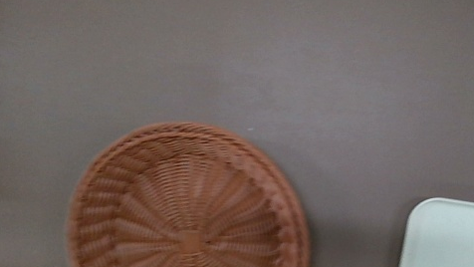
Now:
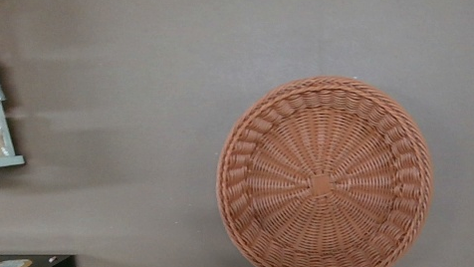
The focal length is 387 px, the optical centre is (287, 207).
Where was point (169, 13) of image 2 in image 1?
[60, 24]
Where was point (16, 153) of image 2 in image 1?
out of view
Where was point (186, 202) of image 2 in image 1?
[48, 232]
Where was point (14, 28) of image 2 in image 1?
out of view
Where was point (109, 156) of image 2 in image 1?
out of view
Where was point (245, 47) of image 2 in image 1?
[135, 75]
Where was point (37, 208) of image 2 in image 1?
out of view
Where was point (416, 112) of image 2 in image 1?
[314, 179]
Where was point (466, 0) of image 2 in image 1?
[384, 66]
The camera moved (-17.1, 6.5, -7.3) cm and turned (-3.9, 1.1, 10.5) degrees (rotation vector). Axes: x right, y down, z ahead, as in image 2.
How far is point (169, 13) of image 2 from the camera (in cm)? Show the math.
Same point in image 1: (60, 24)
Lens distortion: small
Corrected for the turn = (60, 24) rotated by (3.9, -1.1, -10.5) degrees = (9, 36)
Disparity in x = 9 − 169 = -160 px
Pixels from centre = 9 − 287 = -278 px
Depth = (focal length × move right − pixels from centre × move ahead) / disparity = (387 × (-17.1) − (-278) × (-7.3)) / (-160) = (-6617.7 − 2029.4) / (-160) = -8647.1 / (-160) = 54.0 cm
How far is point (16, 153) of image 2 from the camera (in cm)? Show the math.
Same point in image 1: out of view, so can't triangulate
Depth ≈ 58.3 cm
